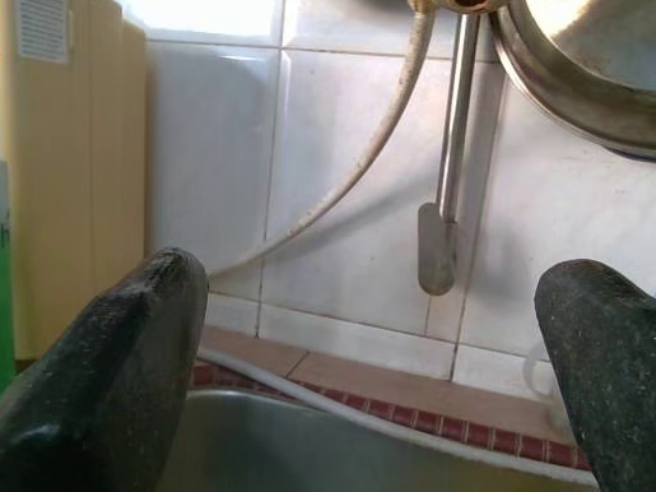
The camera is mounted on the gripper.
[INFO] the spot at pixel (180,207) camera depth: 19.8 in
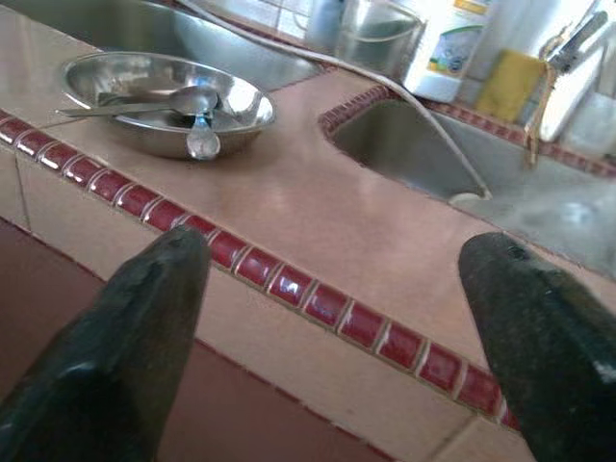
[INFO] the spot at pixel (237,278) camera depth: 7.8 in
